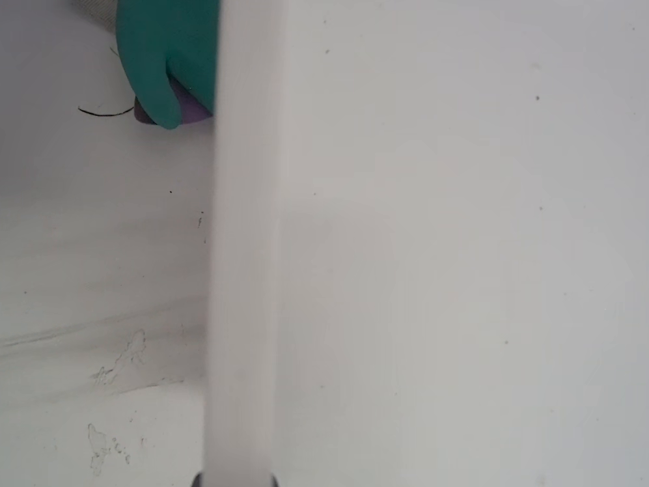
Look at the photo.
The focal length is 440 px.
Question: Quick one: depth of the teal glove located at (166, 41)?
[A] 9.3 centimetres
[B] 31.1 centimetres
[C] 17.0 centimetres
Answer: B

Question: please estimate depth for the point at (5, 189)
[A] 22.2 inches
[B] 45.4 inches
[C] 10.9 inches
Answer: C

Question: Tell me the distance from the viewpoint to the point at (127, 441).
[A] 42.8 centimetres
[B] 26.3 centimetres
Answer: B

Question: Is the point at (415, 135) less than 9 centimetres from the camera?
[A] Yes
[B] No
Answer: B

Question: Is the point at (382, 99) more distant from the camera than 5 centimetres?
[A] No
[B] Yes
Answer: B

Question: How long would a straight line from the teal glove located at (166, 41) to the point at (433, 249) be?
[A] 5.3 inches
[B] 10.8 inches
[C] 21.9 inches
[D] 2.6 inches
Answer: B

